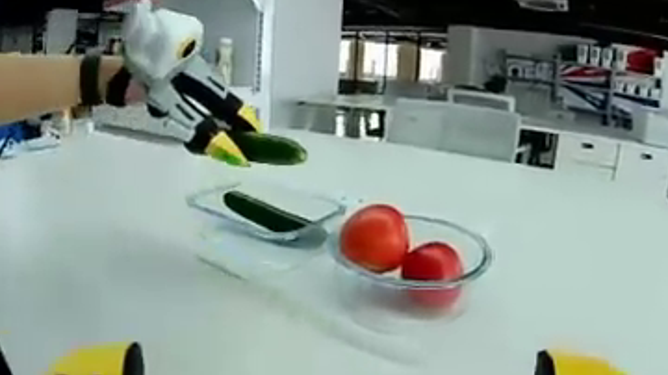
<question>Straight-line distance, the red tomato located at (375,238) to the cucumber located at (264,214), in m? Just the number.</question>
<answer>0.21</answer>
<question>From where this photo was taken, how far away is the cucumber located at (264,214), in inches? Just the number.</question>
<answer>21</answer>
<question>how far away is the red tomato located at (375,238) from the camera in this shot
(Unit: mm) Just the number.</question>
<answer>376</answer>
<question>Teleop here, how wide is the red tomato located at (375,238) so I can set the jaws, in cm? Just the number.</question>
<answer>7</answer>
